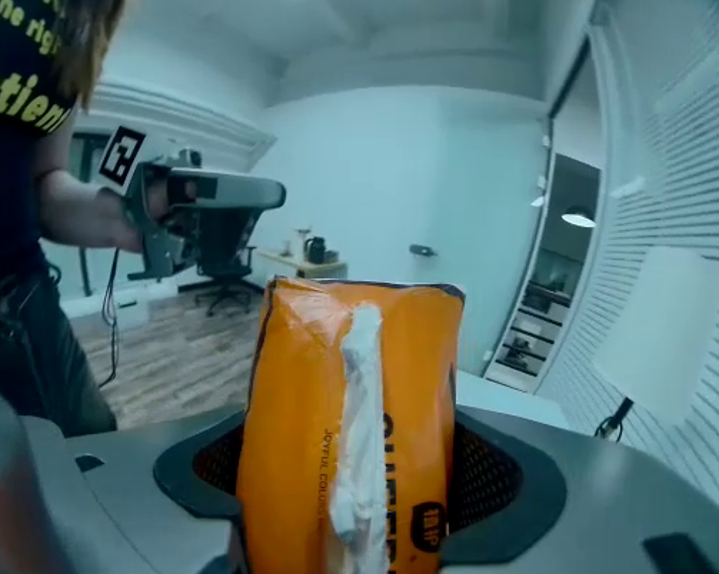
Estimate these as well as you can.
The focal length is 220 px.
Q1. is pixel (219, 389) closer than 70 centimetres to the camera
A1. no

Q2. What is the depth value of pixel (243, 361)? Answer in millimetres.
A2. Around 1389 millimetres.

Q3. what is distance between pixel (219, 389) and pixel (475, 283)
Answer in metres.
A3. About 1.989 metres.

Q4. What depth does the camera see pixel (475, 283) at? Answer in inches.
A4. I'd estimate 64.9 inches.

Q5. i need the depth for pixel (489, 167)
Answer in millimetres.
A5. 1450 millimetres from the camera.

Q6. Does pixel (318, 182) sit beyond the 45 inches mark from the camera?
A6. yes

